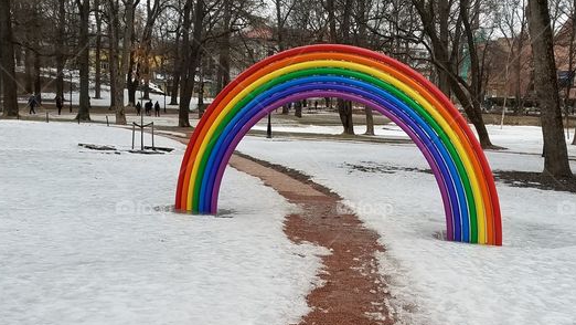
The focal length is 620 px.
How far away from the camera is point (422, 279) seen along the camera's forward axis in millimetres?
6126

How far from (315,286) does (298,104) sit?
182ft

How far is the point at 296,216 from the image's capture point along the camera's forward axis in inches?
376

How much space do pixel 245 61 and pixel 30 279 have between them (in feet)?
154

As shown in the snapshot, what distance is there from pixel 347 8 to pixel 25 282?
24782 mm

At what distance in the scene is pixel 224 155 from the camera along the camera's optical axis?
9.02 m

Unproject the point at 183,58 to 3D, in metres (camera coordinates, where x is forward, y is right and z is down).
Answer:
(38.99, -6.36, -6.43)

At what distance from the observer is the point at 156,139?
23773 millimetres

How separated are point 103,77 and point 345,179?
238ft

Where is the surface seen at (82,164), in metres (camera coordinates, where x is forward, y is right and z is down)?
(14.43, -4.62, 0.05)

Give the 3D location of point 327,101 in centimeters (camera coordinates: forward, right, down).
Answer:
(7825, 508, -776)

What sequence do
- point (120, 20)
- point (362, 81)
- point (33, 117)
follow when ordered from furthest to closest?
point (120, 20), point (33, 117), point (362, 81)

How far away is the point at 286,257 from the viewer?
685 cm

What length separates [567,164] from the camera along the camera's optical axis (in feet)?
49.9

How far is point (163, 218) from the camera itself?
8.70 m

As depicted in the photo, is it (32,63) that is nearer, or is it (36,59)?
(36,59)

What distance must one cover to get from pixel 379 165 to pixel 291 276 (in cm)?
1227

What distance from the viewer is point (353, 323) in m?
4.97

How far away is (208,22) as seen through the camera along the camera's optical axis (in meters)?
45.8

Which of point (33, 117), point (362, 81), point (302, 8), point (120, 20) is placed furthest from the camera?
point (120, 20)

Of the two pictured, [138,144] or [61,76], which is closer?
[138,144]

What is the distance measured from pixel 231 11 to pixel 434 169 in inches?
1316

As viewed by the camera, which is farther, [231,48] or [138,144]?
[231,48]
